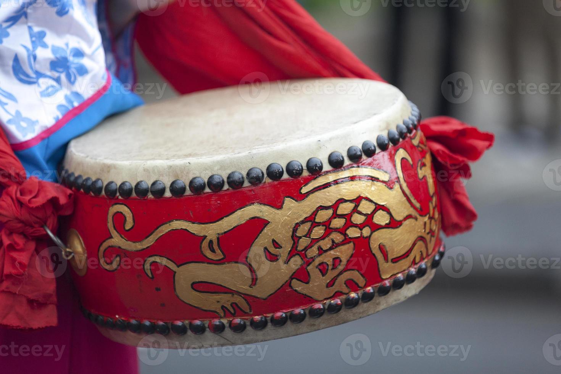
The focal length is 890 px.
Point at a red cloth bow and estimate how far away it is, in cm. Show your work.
Location: (454, 167)
Edges: (451, 118), (458, 233)
Span in the image = sqrt((458 - 451)^2 + (233 - 118)^2) = 115 px
Physical span: about 12.2 cm
Distance from the camera = focal length * physical span / span in the image = 890 * 12.2 / 115 = 94.4 cm
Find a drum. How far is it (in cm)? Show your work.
Location: (250, 213)
Edges: (68, 244), (433, 182)
Span in the image = sqrt((433 - 68)^2 + (244 - 182)^2) = 370 px
Physical span: about 34.0 cm
Distance from the camera = focal length * physical span / span in the image = 890 * 34.0 / 370 = 81.8 cm
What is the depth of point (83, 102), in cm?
90.1
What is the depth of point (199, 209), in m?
0.796
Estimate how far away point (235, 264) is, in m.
0.796
